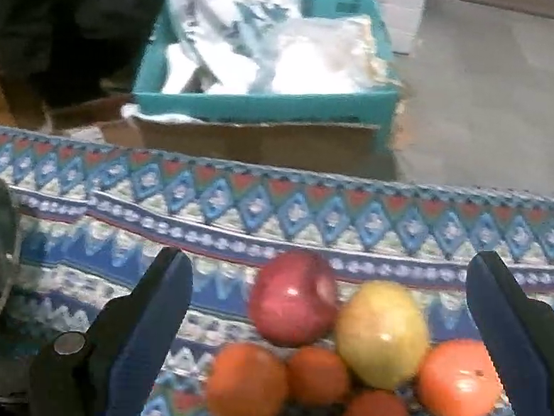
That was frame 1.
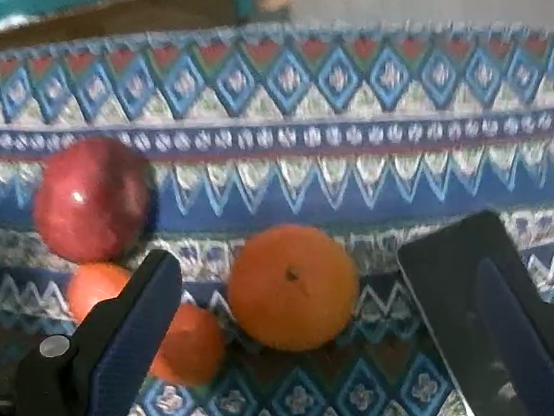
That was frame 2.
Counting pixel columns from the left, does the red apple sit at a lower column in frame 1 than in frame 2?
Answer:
no
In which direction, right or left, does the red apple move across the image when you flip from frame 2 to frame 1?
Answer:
right
